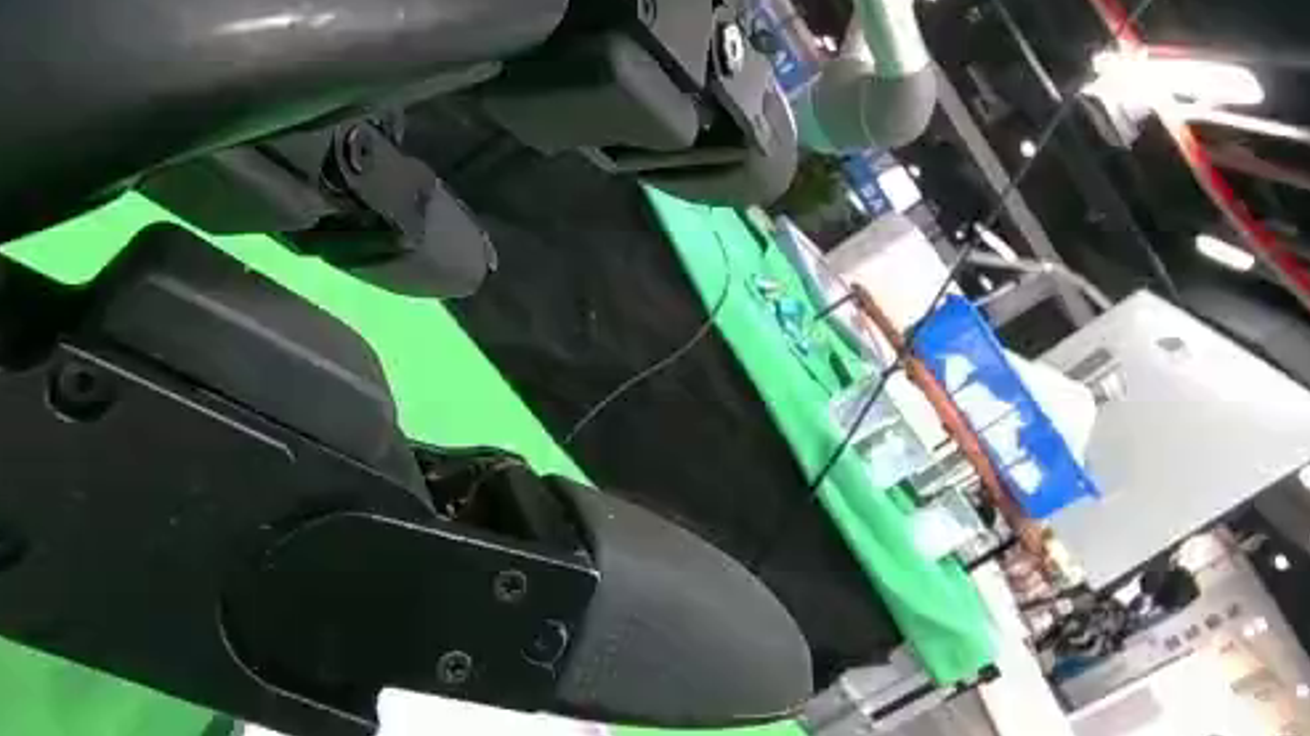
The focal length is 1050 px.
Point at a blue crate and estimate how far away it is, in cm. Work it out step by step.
Pixel: (960, 349)
Edges: (935, 312), (1064, 504)
Apparent size = sqrt((1064 - 935)^2 + (504 - 312)^2) = 231 px
Physical size: about 22.4 cm
Depth = focal length * physical size / apparent size = 1050 * 22.4 / 231 = 101.8 cm
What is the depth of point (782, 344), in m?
0.973
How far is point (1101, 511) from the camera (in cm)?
131.9
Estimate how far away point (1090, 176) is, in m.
5.781
